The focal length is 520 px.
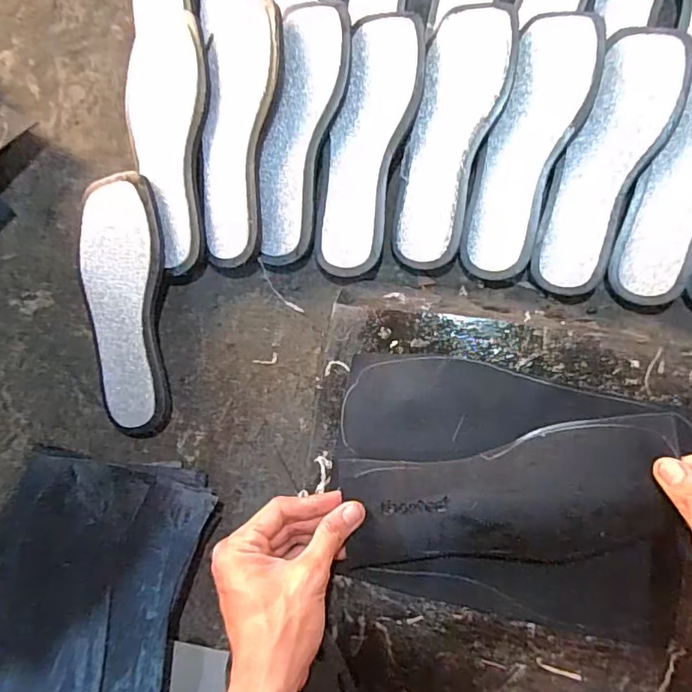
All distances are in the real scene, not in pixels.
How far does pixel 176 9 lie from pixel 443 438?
1.515ft

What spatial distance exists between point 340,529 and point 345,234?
0.836ft

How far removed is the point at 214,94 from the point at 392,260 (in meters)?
0.223

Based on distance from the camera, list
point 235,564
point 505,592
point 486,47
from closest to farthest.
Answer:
point 235,564 < point 505,592 < point 486,47

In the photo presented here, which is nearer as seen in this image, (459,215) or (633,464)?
(633,464)

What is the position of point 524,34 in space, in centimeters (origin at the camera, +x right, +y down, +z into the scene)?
(15.7, -27.4, 45.5)

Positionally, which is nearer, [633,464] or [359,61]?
[633,464]

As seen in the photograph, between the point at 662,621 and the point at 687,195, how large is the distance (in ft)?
1.125

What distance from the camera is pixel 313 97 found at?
1.527 ft

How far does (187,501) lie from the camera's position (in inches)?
18.35

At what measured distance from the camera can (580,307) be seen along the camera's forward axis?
46.4cm

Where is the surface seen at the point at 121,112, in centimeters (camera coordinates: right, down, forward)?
(-22.4, -23.2, 51.6)

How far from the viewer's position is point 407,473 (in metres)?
0.404

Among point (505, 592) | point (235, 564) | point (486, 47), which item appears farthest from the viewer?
point (486, 47)

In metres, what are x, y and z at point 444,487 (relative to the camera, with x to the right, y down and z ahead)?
(0.075, 0.108, 0.396)

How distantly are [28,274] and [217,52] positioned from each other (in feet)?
0.931

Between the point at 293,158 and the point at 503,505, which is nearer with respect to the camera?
the point at 503,505

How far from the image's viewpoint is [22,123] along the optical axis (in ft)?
1.661

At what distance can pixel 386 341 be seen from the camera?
432 mm

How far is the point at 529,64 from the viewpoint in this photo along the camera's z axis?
0.453 metres

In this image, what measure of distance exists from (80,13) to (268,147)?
0.264 m

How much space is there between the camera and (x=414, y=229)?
1.536 feet

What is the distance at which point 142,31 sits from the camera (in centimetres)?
50.0
